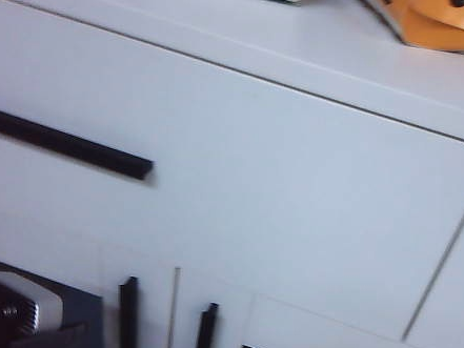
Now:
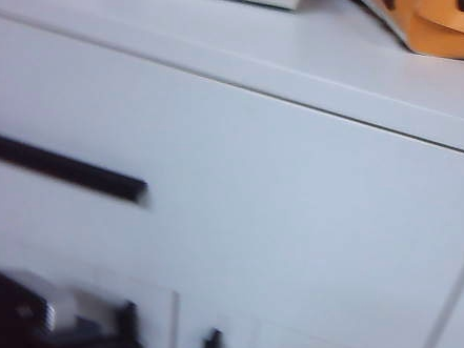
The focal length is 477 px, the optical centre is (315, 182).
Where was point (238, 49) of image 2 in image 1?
[242, 37]
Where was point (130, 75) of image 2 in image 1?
[141, 59]
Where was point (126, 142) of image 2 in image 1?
[135, 123]
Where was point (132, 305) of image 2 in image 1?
[134, 279]
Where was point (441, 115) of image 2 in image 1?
[429, 101]
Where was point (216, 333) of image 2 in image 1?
[213, 307]
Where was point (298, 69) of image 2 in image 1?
[297, 57]
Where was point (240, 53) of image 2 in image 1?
[243, 40]
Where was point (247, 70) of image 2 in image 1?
[250, 57]
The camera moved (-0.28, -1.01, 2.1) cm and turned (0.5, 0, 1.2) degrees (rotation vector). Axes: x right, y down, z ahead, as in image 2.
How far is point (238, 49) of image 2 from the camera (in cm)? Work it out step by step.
In image 1: (242, 37)
Lens distortion: small
With the camera's turn undone = (242, 37) rotated by (-0.5, 0, -1.2) degrees = (239, 43)
Shift in y = 43 - 49 = -6 px, too small to triangulate
Depth by eye ≈ 28.2 cm
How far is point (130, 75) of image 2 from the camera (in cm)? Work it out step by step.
In image 1: (141, 59)
Lens distortion: small
With the camera's turn undone = (141, 59) rotated by (-0.5, 0, -1.2) degrees = (139, 67)
Shift in x = 139 - 130 = 9 px, too small to triangulate
Depth by eye ≈ 29.6 cm
